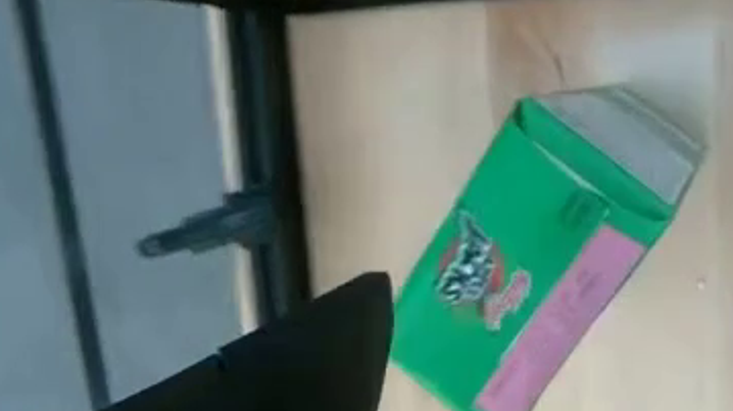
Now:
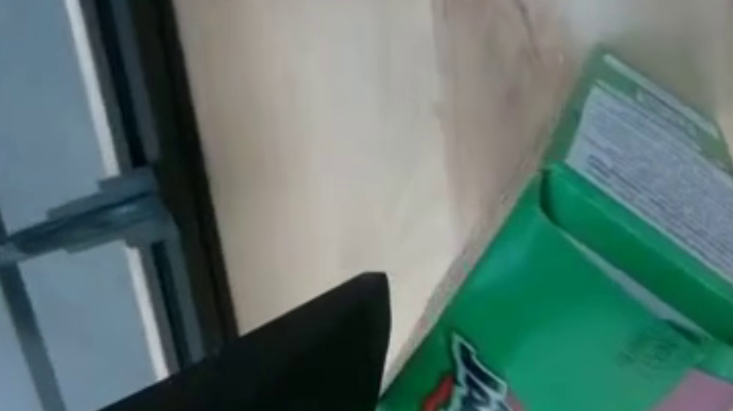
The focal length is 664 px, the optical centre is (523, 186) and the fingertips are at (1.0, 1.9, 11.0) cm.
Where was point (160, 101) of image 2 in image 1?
[274, 131]
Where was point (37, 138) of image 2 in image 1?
[175, 161]
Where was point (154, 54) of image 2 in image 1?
[275, 95]
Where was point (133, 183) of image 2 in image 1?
[250, 196]
